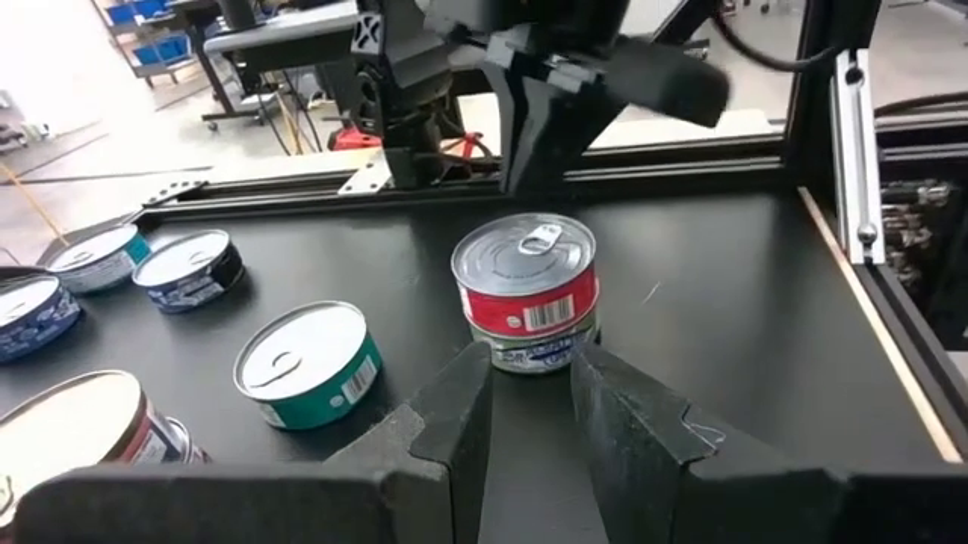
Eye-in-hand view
<question>Is a leftward sweep from the image centre the one that risks meeting the blue tin at x=38, y=304?</question>
<answer>yes</answer>
<question>With the gripper at the image centre, which of its sides is more likely to bump the teal-labelled silver-topped tin at x=307, y=363, right or left?</question>
<answer>left</answer>
